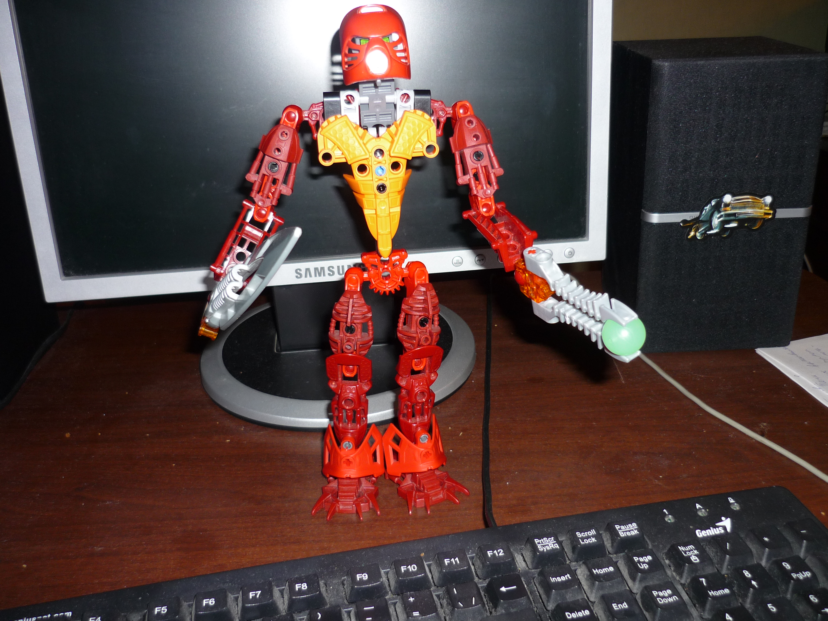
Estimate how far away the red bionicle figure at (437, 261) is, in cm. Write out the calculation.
Opposite edges: (598, 9), (398, 494)
Real size ≈ 24.0 cm
Size in the image = sqrt((598 - 398)^2 + (494 - 9)^2) = 525 px
Focal length ≈ 790 px
Depth = focal length * real size / size in the image = 790 * 24.0 / 525 = 36.1 cm
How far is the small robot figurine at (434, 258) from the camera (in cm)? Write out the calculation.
Opposite edges: (596, 3), (305, 430)
Real size ≈ 23.7 cm
Size in the image = sqrt((596 - 305)^2 + (430 - 3)^2) = 517 px
Depth = focal length * real size / size in the image = 790 * 23.7 / 517 = 36.2 cm
